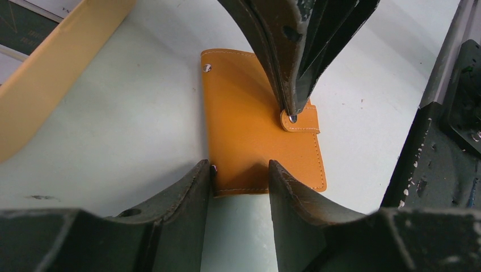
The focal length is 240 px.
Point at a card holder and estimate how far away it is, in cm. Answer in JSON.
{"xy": [252, 124], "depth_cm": 16.1}
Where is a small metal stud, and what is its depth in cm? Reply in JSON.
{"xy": [214, 168], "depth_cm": 14.9}
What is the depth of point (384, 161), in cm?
20.8
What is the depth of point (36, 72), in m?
0.11
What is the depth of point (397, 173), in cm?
20.9
